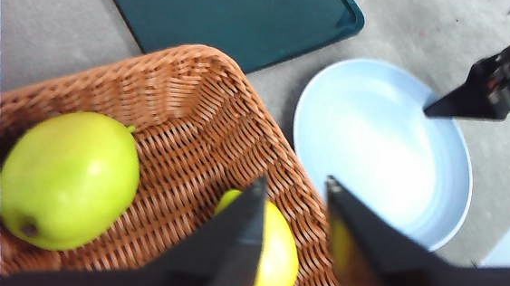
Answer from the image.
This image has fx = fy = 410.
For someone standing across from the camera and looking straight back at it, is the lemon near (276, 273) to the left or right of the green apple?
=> Left
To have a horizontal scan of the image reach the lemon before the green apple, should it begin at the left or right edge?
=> Right
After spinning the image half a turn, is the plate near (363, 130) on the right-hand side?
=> No
